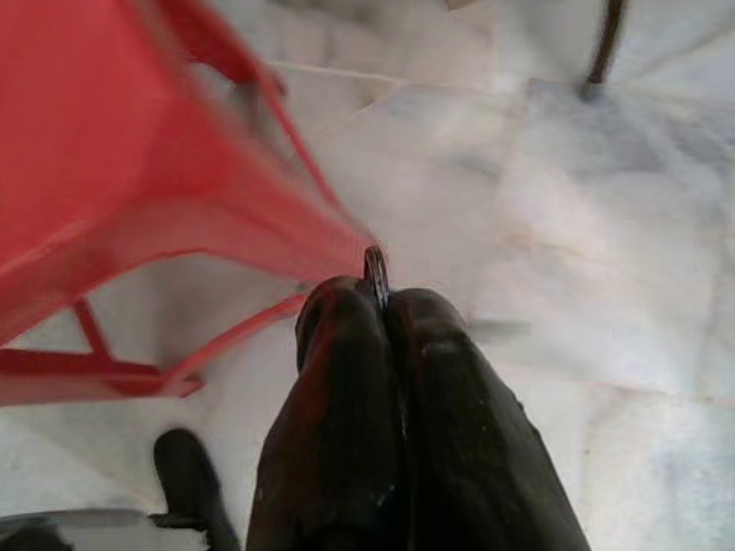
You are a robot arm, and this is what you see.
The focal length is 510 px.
Q: camera to the stool near (80, 143) distance pls
A. 24.2 centimetres
B. 9.3 centimetres
C. 39.0 centimetres
D. 15.0 centimetres
A: A
Q: How much distance separates the camera from the spot at (543, 274)?
A. 13.0 centimetres
B. 22.2 centimetres
C. 64.5 centimetres
D. 37.8 centimetres
A: C
Q: Of the spot at (308, 322) and the spot at (640, 455), which is a longer way from the camera?
A. the spot at (640, 455)
B. the spot at (308, 322)
A: A
Q: Between the stool near (80, 143) and the spot at (308, 322), what's the distance?
A. 21.0 centimetres
B. 36.8 centimetres
A: A
Q: closer to camera: the spot at (516, 217) or the spot at (61, 105)?
A. the spot at (516, 217)
B. the spot at (61, 105)
A: B
Q: Depth to the spot at (234, 0), please.
A. 205.6 centimetres
B. 73.1 centimetres
C. 122.6 centimetres
D. 43.6 centimetres
A: B
Q: How far is it from the spot at (543, 274) over to the spot at (234, 0)?
A. 31.4 centimetres
B. 17.0 centimetres
C. 58.1 centimetres
D. 9.2 centimetres
A: C
